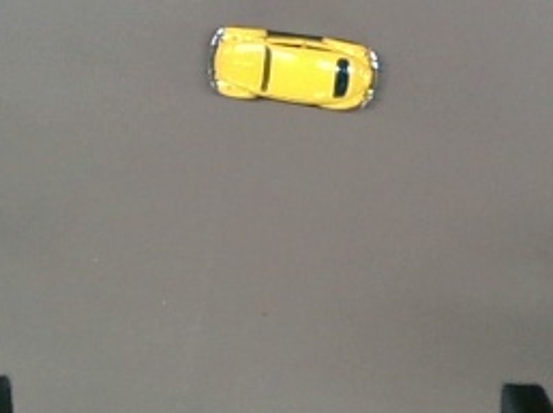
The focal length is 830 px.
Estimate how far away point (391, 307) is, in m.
0.596
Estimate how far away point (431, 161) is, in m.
0.578
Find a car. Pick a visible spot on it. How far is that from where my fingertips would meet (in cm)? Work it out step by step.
Where the fingertips would meet: at (263, 401), depth ≈ 16.4 cm
Car: at (294, 71), depth ≈ 53.7 cm
Forward = object depth - fingertip depth = 53.7 - 16.4 = 37.3 cm
Right of the fingertips ≈ -0.4 cm
Down from the fingertips ≈ -7.8 cm
Total distance = √(forward² + right² + down²) = √(37.3² + (-0.4)² + (-7.8)²) = 38.1 cm
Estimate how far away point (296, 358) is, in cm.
60.6
